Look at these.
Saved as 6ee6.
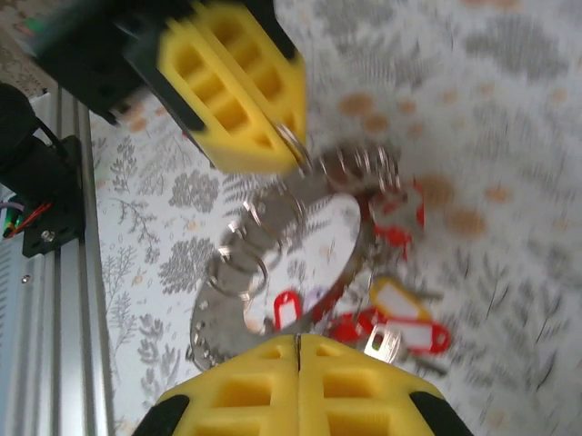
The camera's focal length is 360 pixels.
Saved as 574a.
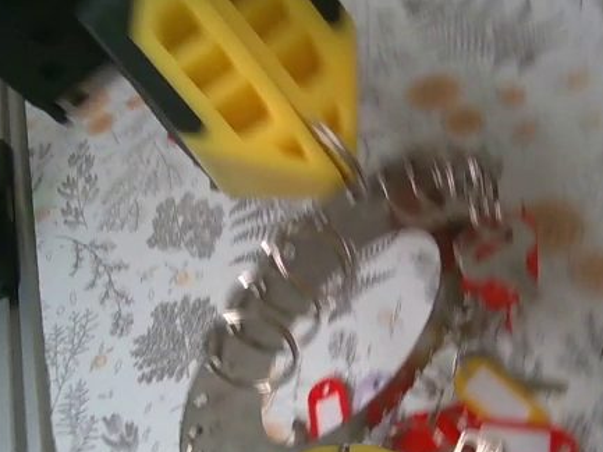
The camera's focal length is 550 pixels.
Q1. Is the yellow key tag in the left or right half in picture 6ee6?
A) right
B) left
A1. A

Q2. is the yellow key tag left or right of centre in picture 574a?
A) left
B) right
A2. B

